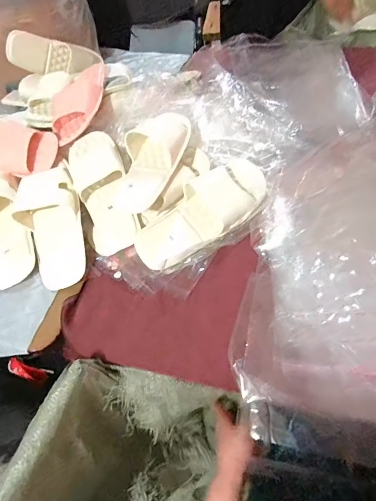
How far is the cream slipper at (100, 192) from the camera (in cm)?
62.3
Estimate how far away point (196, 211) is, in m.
0.548
